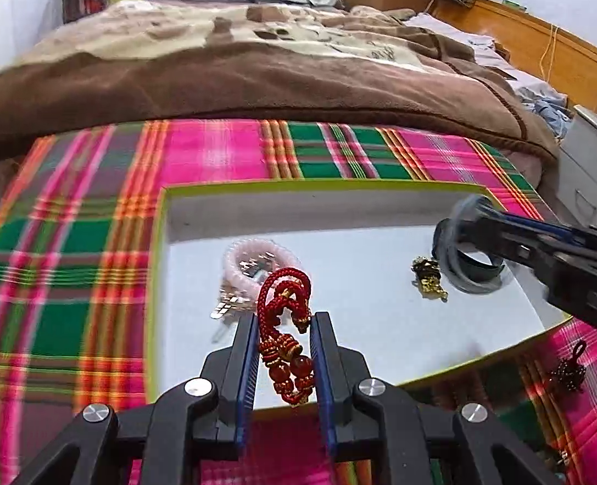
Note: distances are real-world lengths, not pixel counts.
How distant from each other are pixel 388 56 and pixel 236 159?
91.4 cm

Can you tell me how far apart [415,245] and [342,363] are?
18.2cm

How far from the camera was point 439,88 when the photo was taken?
770 millimetres

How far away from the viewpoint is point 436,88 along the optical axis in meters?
0.768

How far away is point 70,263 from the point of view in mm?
192

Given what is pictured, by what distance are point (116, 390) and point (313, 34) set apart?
3.566 feet

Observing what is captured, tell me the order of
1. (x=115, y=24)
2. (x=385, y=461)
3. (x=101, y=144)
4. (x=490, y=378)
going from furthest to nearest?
(x=115, y=24) > (x=101, y=144) > (x=490, y=378) > (x=385, y=461)

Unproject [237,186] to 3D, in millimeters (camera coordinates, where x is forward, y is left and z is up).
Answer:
(227, 42, 38)

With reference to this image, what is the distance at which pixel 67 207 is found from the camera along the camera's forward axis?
22.6 cm

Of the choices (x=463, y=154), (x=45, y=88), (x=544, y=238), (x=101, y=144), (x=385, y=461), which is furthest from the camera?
(x=45, y=88)

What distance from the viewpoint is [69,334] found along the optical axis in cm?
15.8

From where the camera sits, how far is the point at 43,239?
198 mm

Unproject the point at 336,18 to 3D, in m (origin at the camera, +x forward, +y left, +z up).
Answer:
(1.133, -0.162, 0.895)

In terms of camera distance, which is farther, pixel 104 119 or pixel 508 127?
pixel 508 127

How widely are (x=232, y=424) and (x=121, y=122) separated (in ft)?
2.017

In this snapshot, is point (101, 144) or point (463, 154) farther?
point (463, 154)

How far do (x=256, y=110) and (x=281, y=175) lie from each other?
14.63 inches

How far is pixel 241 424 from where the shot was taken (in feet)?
0.239

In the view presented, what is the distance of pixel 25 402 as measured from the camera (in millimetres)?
122

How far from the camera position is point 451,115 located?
0.709 m

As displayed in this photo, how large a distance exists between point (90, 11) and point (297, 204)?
2608mm

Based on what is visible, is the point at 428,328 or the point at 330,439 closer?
the point at 330,439

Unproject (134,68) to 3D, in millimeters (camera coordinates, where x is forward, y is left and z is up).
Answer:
(557, 329, 349)
